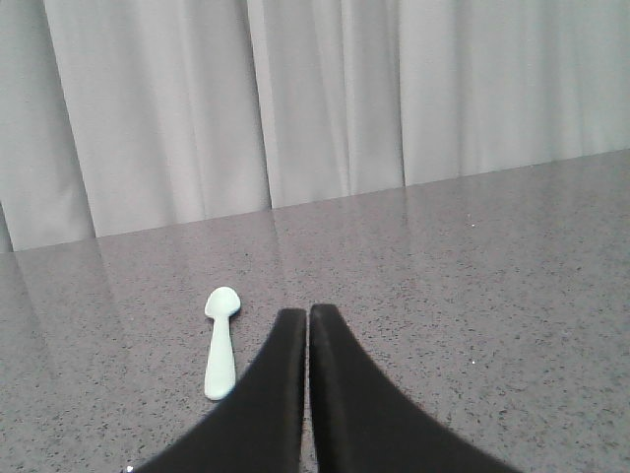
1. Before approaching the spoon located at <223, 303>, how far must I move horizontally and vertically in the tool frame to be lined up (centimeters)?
Left: 7.0cm / down: 16.8cm
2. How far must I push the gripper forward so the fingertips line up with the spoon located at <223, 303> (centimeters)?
29.1cm
